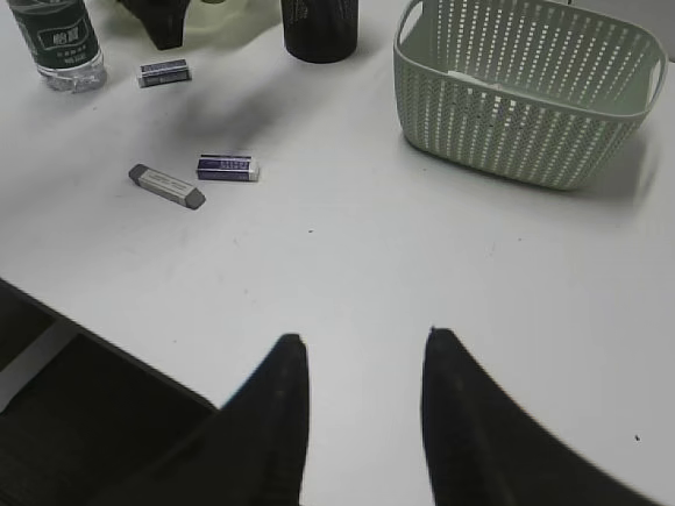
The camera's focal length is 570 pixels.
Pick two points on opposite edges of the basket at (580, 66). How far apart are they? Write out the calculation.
True size ≈ 19.0 cm
Opposite edges: (394, 53), (643, 119)
Apparent size = √((643 - 394)² + (119 - 53)²) = 258 px
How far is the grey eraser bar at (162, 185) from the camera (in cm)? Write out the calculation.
True size ≈ 6.7 cm
Opposite edges: (129, 171), (203, 202)
Apparent size = √((203 - 129)² + (202 - 171)²) = 80 px
Distance = focal length × true size / apparent size = 570 × 6.7 / 80 = 47.7 cm
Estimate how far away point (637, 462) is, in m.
0.343
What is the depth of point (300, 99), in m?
0.550
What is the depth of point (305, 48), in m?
0.583
